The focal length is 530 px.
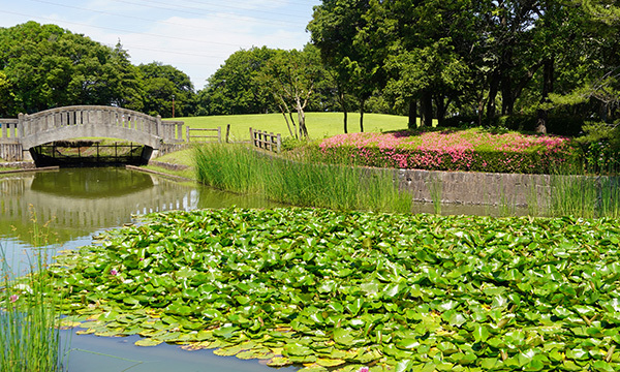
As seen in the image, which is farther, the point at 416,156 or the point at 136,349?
the point at 416,156

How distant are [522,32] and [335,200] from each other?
9760 millimetres

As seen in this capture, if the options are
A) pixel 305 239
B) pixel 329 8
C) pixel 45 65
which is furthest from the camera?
pixel 45 65

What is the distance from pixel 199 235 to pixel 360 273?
2332mm

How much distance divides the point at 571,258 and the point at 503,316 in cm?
193

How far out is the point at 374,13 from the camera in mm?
20172

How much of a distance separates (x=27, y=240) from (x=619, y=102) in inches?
447

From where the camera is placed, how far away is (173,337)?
3992mm

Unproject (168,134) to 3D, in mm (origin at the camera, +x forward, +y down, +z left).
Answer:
(23000, -2228, 6144)

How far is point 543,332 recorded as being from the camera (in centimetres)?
380

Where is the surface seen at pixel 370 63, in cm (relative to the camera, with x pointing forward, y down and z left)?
(2158, -500, -247)

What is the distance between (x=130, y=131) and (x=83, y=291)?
1828cm

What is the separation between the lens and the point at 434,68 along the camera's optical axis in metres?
16.3

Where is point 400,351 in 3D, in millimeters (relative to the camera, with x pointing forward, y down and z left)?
(3613, 1135, -619)

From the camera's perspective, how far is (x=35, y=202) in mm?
11891

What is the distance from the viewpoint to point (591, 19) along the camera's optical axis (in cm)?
1056

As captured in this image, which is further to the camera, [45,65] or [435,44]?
[45,65]

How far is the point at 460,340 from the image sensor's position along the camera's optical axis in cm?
369

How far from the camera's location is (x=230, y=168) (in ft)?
42.3

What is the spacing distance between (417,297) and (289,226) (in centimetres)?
287

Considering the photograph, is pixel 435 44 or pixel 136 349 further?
pixel 435 44

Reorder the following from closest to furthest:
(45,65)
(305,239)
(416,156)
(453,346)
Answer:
(453,346)
(305,239)
(416,156)
(45,65)

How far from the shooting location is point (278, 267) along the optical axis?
537 cm
